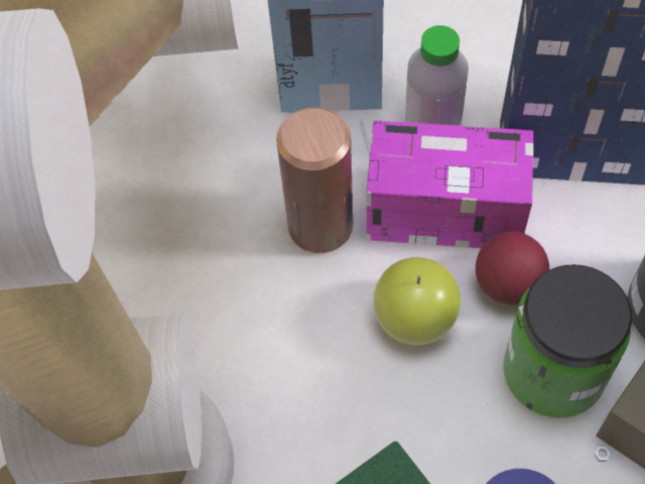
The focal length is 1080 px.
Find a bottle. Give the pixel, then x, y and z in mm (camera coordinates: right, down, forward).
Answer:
(436,79), at (89, -127, 841)

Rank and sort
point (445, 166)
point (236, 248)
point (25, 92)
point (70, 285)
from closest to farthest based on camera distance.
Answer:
point (25, 92) < point (70, 285) < point (445, 166) < point (236, 248)

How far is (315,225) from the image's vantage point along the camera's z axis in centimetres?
82.4

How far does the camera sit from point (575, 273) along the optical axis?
0.73 meters

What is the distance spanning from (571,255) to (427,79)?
0.18 metres

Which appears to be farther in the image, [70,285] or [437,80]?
[437,80]

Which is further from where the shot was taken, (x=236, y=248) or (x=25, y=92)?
(x=236, y=248)

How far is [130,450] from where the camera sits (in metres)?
0.62

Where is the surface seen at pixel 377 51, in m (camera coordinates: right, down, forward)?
(0.044, -0.152, 0.865)

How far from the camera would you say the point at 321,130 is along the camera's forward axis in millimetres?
765

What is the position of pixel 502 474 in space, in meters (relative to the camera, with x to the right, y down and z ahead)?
(0.127, 0.164, 0.759)

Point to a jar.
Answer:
(566,340)

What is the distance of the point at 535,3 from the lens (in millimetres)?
708

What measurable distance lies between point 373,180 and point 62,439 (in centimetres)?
31.4

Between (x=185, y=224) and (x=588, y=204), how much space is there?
33.1 centimetres

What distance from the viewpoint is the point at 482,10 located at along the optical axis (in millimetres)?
983

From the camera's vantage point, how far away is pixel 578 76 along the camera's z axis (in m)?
0.77

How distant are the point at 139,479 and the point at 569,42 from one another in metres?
0.41

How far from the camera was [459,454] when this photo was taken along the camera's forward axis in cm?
78.6

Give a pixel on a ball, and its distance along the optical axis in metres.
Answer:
[510,266], 0.797 metres
